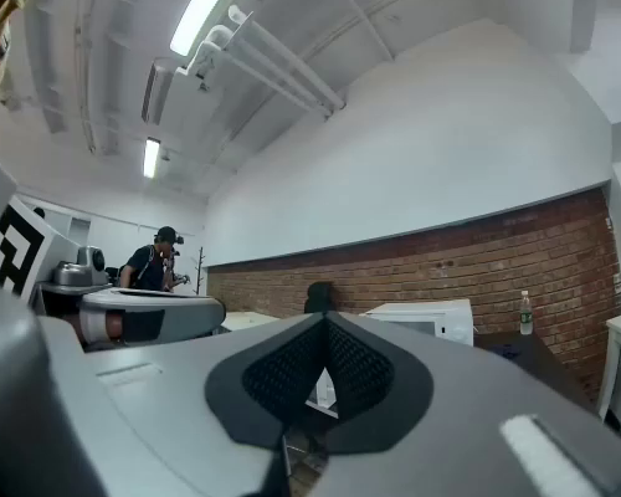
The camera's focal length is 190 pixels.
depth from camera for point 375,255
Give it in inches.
Roughly 52.6in.

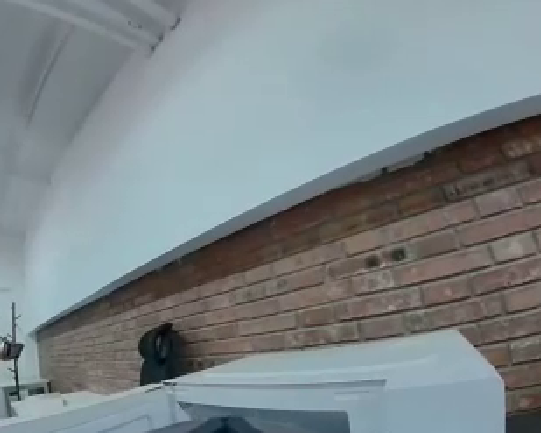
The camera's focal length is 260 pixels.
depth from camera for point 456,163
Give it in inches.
Roughly 25.9in.

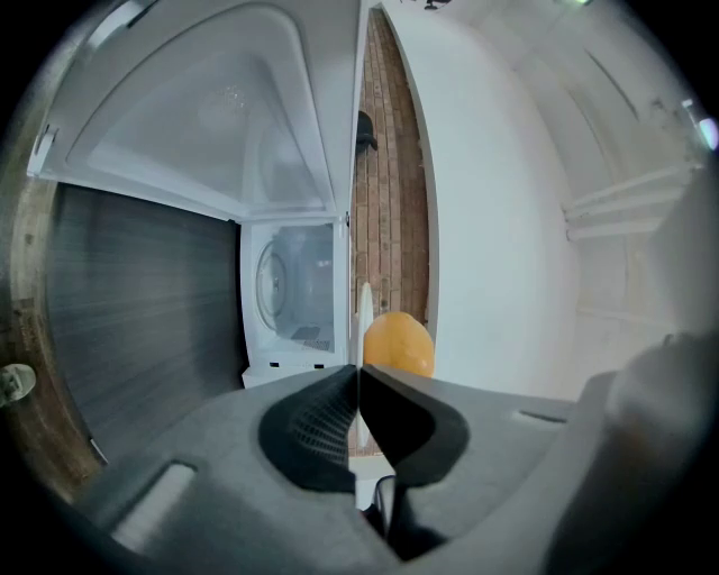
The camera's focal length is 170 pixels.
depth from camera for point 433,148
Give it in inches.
Roughly 27.6in.

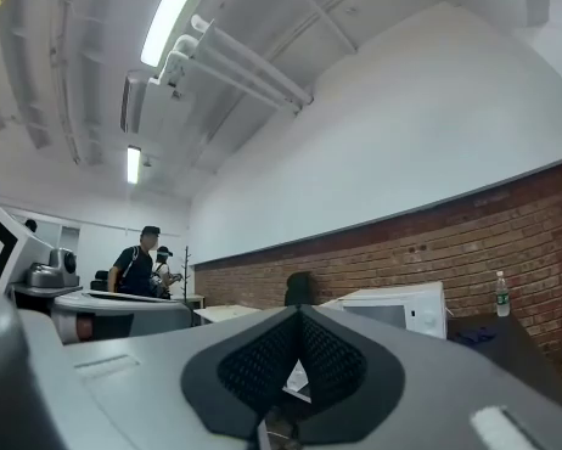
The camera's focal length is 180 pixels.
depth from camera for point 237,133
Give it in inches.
Roughly 99.6in.

